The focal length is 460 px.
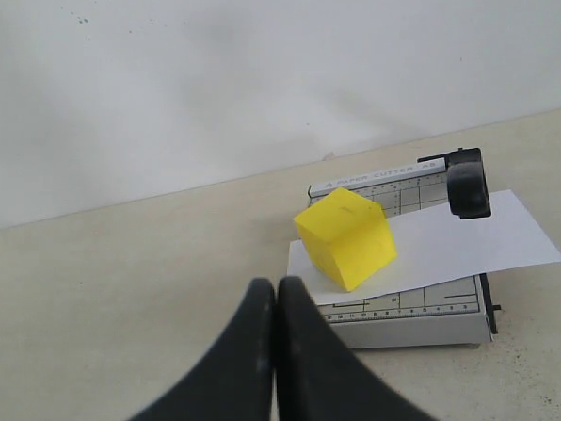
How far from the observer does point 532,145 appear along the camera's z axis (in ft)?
1.824

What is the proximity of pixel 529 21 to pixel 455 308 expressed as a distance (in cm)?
38.2

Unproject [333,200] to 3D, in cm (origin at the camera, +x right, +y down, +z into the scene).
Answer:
(5.0, -1.0, 44.0)

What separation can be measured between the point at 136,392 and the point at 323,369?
458 mm

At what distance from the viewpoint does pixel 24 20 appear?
70.5 cm

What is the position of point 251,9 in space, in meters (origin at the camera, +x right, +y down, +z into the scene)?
(-0.038, -0.269, 0.611)

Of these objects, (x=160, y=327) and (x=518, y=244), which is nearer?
(x=518, y=244)

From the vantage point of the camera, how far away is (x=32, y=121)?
829mm

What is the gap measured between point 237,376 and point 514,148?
57.7 centimetres

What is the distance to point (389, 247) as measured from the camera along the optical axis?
42.3 centimetres

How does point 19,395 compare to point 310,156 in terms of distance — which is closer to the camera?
point 19,395

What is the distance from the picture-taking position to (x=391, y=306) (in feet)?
1.274

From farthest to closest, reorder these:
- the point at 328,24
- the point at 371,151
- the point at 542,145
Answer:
the point at 371,151
the point at 328,24
the point at 542,145

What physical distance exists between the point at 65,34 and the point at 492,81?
62.1 cm

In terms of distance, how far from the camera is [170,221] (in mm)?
769

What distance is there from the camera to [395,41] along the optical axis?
1.947 feet

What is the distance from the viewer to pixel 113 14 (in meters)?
0.664

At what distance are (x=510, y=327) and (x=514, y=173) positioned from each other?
21.7 centimetres

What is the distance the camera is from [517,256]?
0.381m

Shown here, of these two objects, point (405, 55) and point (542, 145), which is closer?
point (542, 145)

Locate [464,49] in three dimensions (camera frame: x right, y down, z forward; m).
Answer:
(0.231, -0.202, 0.579)

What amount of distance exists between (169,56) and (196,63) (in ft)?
0.136

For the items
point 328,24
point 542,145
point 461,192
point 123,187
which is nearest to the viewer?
point 461,192
